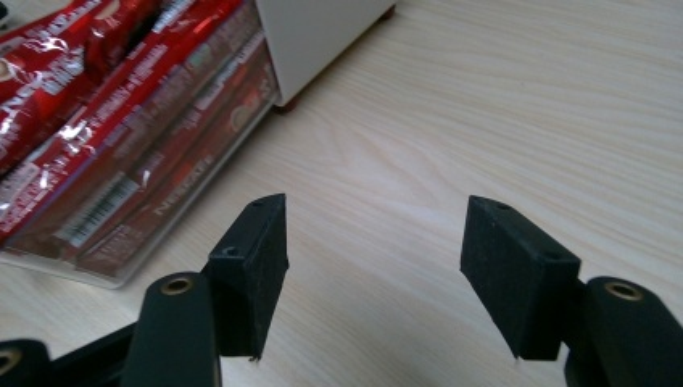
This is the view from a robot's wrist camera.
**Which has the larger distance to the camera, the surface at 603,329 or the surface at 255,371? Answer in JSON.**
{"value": "surface at 255,371"}

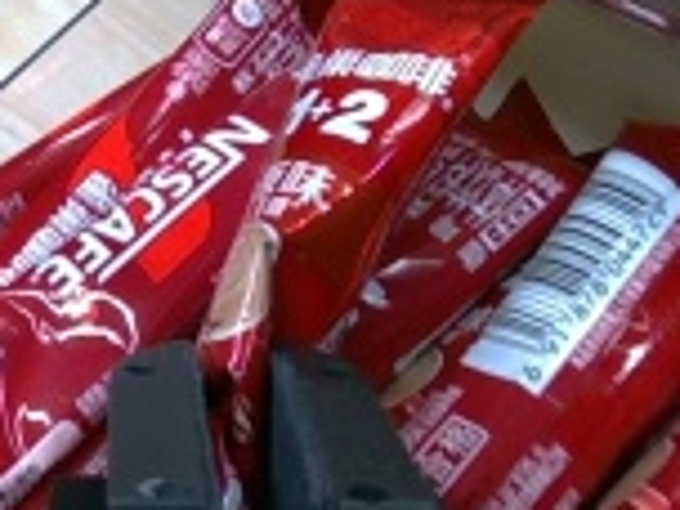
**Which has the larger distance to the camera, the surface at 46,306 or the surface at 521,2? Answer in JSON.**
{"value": "surface at 46,306"}

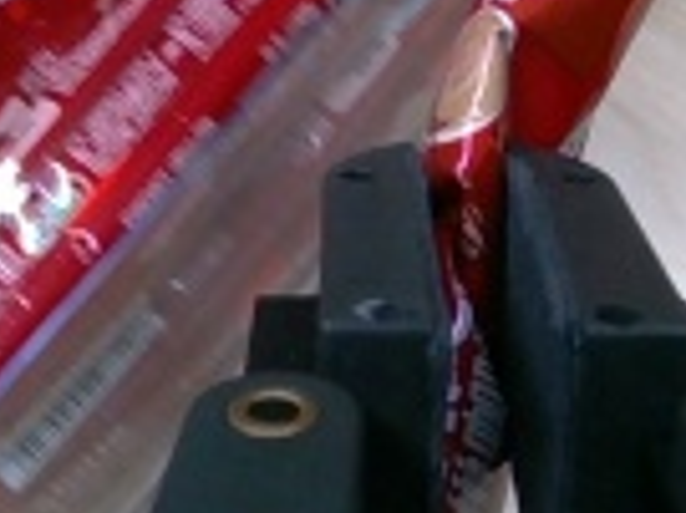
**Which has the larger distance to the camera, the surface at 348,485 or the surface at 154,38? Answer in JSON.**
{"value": "surface at 154,38"}

